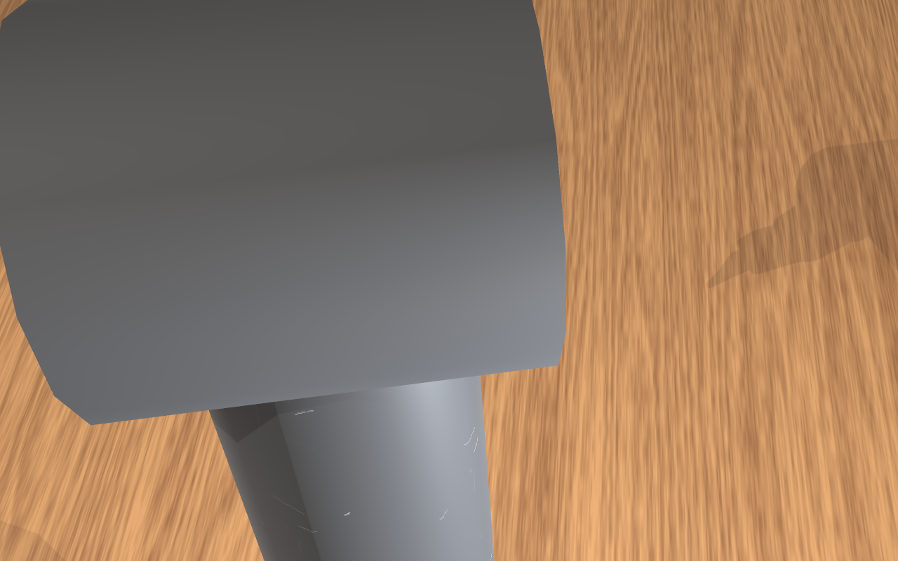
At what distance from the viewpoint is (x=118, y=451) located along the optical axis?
1.49 meters

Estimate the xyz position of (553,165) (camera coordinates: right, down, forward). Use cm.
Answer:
(2.1, -2.3, 20.9)

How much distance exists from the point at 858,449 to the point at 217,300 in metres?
1.39

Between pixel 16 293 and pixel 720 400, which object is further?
pixel 720 400

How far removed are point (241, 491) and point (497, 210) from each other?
0.15 m

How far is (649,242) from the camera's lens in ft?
5.49

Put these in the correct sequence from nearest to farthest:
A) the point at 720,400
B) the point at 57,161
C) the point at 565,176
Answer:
the point at 57,161 < the point at 720,400 < the point at 565,176

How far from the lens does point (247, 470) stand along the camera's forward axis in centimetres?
28.9

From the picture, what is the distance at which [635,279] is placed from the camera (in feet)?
5.35

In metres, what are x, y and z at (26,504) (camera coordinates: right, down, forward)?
(-0.593, 0.314, 1.451)

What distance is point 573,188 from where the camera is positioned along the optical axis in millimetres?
1751

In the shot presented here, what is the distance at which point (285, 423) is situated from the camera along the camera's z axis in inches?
10.28

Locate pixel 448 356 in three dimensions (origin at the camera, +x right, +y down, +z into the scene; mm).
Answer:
(0, 17, 234)

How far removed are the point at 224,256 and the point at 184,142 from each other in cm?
2.4

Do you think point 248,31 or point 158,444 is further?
point 158,444

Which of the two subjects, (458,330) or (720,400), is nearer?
(458,330)

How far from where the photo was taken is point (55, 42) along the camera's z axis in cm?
21.7

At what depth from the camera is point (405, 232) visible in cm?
21.0

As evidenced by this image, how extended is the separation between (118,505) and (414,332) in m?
1.33

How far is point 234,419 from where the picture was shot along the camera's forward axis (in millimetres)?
272

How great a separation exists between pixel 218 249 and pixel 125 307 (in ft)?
0.07

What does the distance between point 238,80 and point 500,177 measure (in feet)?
0.18

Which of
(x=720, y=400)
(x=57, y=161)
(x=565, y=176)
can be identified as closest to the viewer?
(x=57, y=161)
